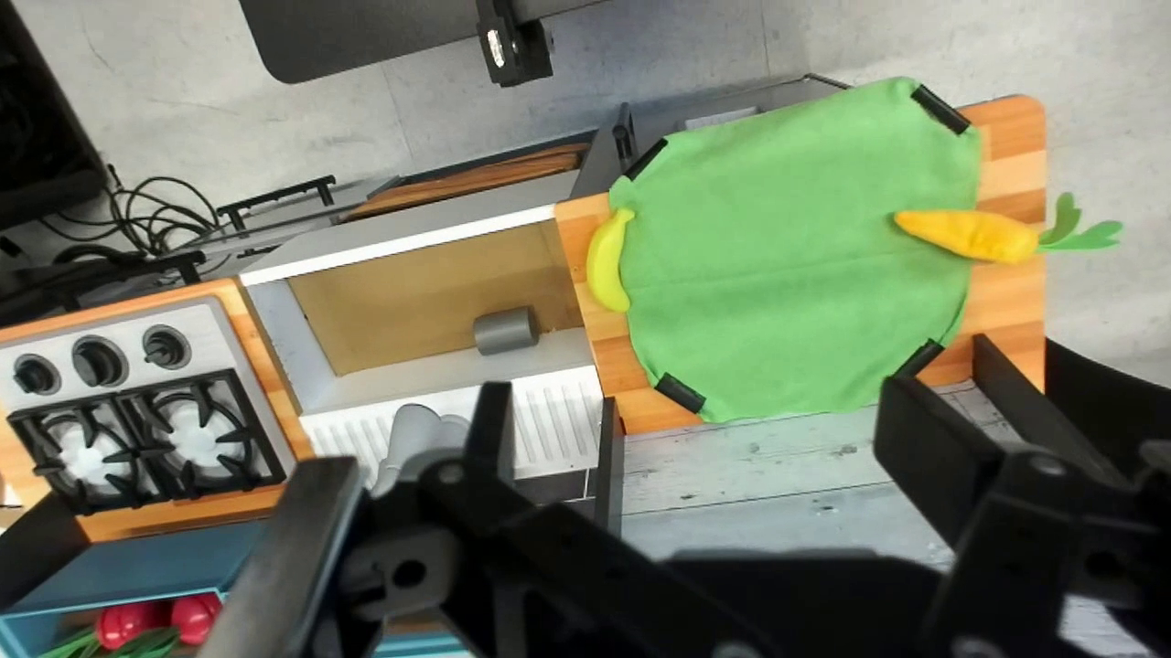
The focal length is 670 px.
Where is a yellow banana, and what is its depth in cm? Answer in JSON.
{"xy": [607, 260], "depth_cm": 56.8}
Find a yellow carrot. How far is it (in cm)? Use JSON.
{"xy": [975, 234], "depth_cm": 52.7}
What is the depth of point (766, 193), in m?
0.556
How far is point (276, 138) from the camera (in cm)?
122.9
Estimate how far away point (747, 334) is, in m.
0.603
